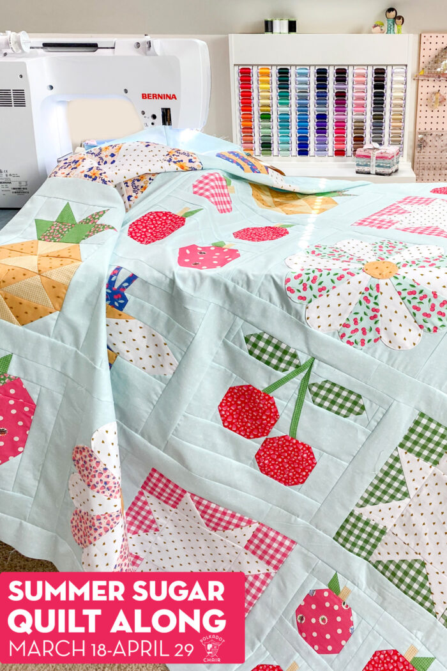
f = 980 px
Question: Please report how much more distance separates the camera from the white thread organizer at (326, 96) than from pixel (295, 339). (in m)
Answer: 1.28m

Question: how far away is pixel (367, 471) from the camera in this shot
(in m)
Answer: 1.28m

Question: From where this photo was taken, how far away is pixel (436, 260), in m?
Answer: 1.30m

